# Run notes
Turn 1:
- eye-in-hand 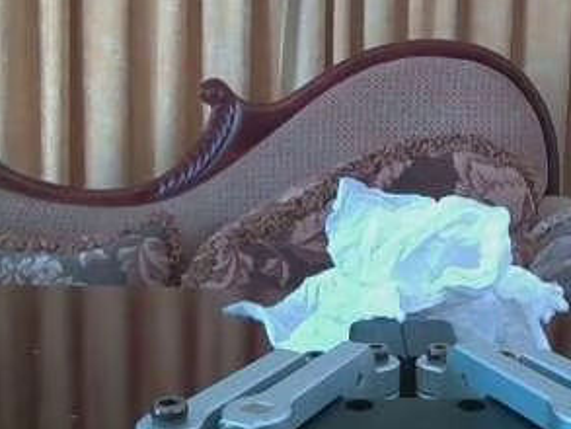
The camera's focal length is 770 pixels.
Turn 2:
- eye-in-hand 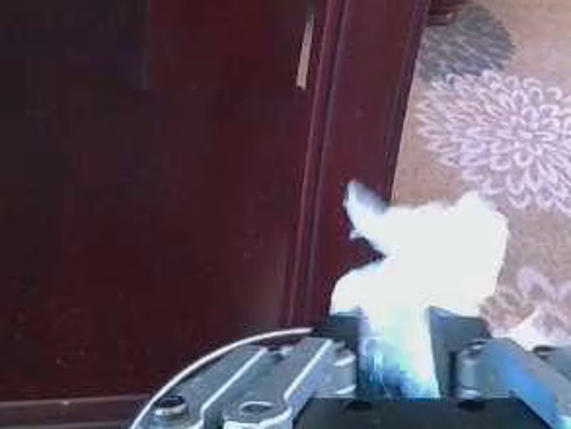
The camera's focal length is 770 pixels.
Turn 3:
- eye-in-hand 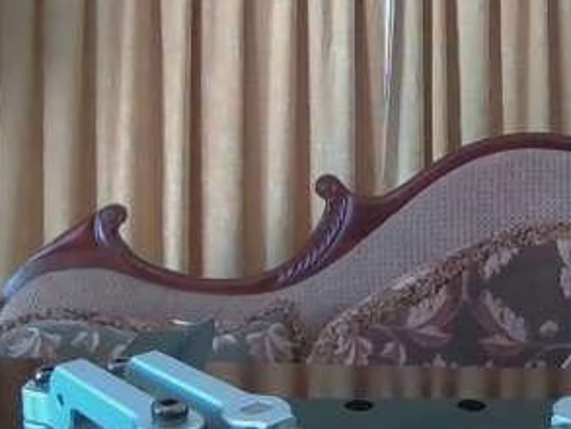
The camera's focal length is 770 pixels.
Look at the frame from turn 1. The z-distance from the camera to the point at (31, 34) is 7.5 ft.
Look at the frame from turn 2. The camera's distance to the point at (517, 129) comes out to 3.5 ft.
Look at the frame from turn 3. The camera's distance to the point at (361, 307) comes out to 5.5 ft.
